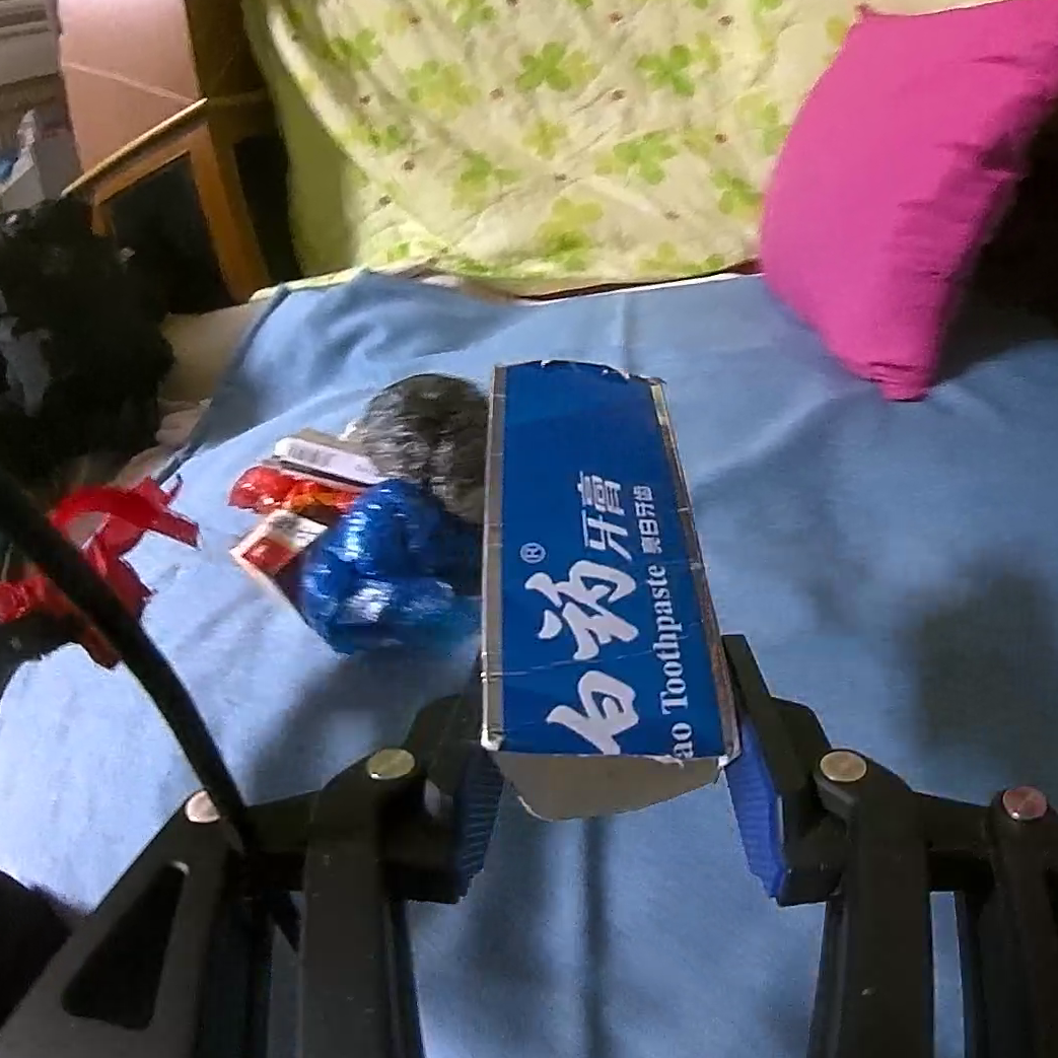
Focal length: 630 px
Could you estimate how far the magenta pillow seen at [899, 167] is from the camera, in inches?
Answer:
The magenta pillow seen at [899, 167] is at a depth of 15.7 in.
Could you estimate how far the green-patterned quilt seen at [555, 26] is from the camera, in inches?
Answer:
The green-patterned quilt seen at [555, 26] is at a depth of 32.3 in.
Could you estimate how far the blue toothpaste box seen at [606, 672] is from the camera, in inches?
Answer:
The blue toothpaste box seen at [606, 672] is at a depth of 3.9 in.
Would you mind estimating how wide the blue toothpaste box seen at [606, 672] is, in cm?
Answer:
The blue toothpaste box seen at [606, 672] measures 4.0 cm across.
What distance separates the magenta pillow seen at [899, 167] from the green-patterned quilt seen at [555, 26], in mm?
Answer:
Measured in 3D, the distance from the magenta pillow seen at [899, 167] to the green-patterned quilt seen at [555, 26] is 726 mm.
